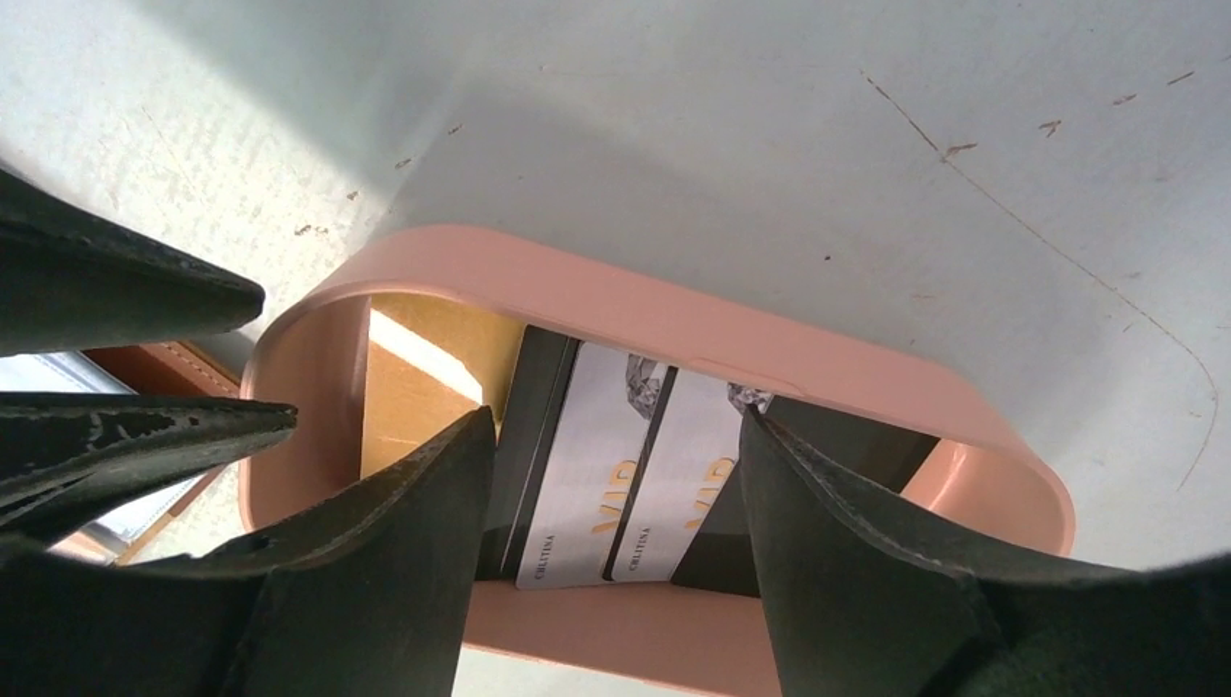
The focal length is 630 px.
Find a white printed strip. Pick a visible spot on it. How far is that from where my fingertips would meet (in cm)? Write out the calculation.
Where the fingertips would meet: at (614, 419), depth ≈ 14.9 cm
White printed strip: at (600, 431), depth ≈ 15.6 cm
Forward = object depth - fingertip depth = 15.6 - 14.9 = 0.7 cm
Right of the fingertips ≈ -0.4 cm
Down from the fingertips ≈ 0.4 cm
Total distance = sqrt(forward^2 + right^2 + down^2) = sqrt(0.7^2 + (-0.4)^2 + 0.4^2) = 0.9 cm
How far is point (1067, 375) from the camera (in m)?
0.173
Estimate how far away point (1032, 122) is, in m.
0.139
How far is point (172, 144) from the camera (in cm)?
14.2
